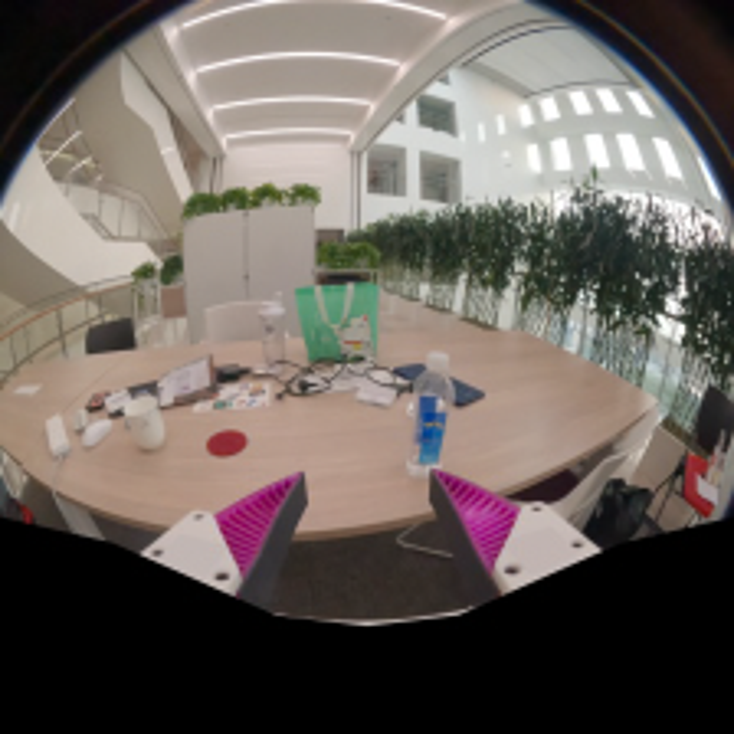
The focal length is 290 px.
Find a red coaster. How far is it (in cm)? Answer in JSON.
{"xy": [227, 440], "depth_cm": 51.5}
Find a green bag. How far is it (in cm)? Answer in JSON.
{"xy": [339, 322], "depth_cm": 90.7}
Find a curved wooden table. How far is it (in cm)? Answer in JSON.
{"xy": [329, 476], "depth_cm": 44.6}
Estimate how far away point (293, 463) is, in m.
0.469
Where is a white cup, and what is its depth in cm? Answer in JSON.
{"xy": [145, 427], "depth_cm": 41.5}
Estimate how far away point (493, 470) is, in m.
0.451
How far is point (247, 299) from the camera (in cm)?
296.8
